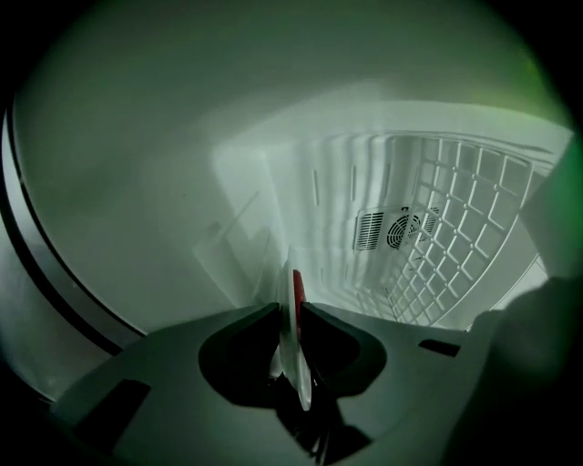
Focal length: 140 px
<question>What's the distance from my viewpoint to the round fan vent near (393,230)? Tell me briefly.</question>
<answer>The camera sees the round fan vent near (393,230) at a depth of 8.9 inches.</answer>
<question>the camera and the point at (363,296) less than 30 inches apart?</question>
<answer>yep</answer>
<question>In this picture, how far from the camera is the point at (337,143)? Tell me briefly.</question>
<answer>The camera sees the point at (337,143) at a depth of 6.2 inches.</answer>
